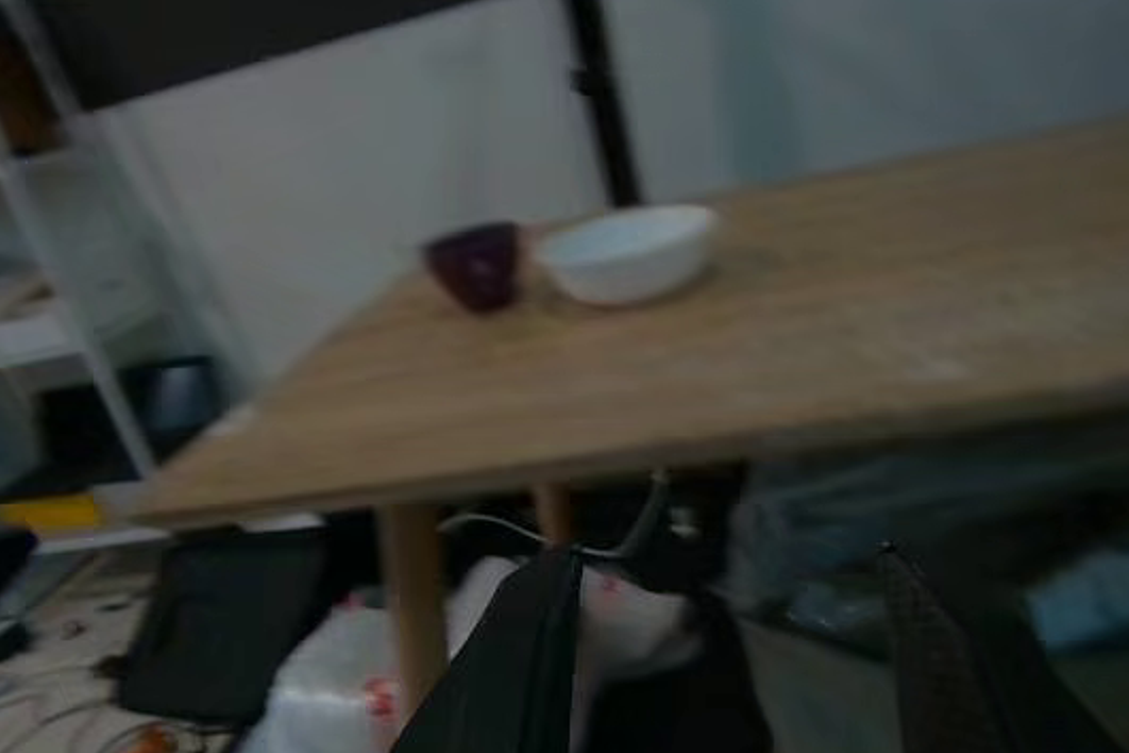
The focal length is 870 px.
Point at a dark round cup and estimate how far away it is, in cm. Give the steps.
Pixel: (475, 262)
Edge pixels: (468, 228), (485, 312)
Size in the image = sqrt((485 - 468)^2 + (312 - 228)^2) = 86 px
Physical size ≈ 7.3 cm
Distance = focal length * physical size / size in the image = 870 * 7.3 / 86 = 73.8 cm
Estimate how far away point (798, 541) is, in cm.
79.8
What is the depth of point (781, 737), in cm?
82.1
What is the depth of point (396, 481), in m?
0.511
